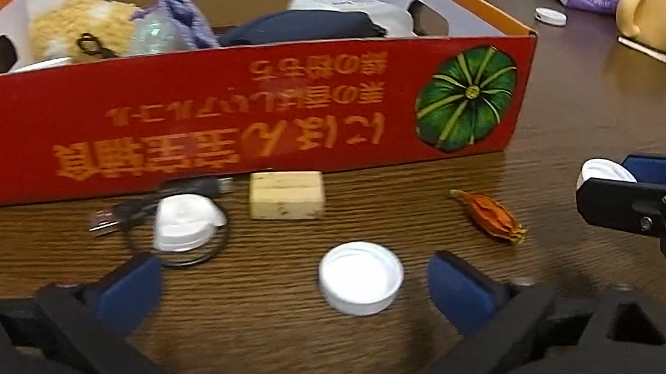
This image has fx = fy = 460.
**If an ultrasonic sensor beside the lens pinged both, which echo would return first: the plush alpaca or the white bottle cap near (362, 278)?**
the white bottle cap

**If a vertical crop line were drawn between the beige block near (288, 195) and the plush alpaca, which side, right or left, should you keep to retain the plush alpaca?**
left

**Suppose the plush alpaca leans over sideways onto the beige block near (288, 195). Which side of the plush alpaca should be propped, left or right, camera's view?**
right

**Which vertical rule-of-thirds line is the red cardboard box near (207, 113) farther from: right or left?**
right

